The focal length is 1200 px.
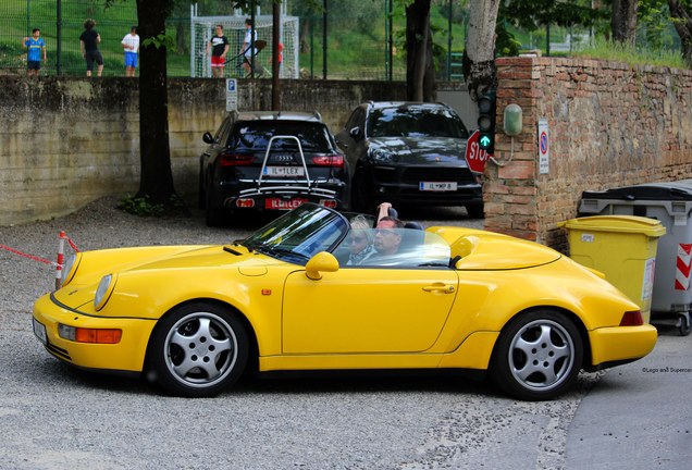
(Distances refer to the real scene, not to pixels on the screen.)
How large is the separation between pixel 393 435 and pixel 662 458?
1.55 metres

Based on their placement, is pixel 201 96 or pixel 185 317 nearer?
pixel 185 317

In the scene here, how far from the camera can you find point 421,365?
806 centimetres

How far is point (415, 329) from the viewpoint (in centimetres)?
800

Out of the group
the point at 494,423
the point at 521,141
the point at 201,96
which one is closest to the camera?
the point at 494,423

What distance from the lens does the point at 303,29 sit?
25.1m

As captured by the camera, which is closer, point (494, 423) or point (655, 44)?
point (494, 423)

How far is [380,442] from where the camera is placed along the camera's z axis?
690 cm

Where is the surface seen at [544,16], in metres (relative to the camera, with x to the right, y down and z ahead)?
(4.51, -4.95, 27.16)

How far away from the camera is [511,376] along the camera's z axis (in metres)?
8.12

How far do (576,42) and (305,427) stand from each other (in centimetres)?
2512

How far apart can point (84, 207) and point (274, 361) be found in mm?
12004

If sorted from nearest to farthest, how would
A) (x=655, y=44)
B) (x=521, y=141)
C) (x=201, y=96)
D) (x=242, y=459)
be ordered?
(x=242, y=459)
(x=521, y=141)
(x=201, y=96)
(x=655, y=44)

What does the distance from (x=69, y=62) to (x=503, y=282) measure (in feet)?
43.3

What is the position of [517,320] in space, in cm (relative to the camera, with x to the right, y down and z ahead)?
(116, 58, 809)

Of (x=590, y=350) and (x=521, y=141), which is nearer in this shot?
(x=590, y=350)

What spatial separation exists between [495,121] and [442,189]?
19.8ft

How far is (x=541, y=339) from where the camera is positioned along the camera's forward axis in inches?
320

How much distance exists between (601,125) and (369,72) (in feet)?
36.5

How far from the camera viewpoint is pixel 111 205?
19.2 meters

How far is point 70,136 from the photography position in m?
19.0

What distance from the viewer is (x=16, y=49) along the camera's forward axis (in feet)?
62.2

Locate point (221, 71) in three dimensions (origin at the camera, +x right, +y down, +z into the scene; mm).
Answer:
(-2385, -3135, 22891)
